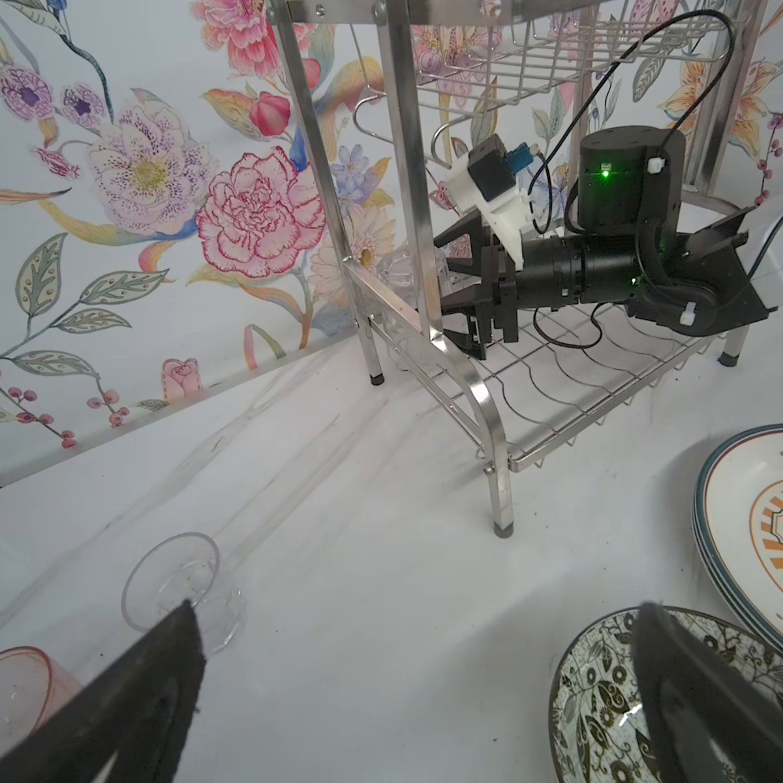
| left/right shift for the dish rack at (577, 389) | 17.7 centimetres to the right |
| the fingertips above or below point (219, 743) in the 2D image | above |
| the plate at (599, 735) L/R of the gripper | right |
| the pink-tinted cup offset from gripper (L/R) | 24.3 centimetres to the left |
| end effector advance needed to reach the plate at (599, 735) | 6.0 centimetres |
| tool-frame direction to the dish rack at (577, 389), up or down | down |
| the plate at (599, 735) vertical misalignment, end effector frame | 16.0 centimetres down |
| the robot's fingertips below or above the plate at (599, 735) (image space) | above |
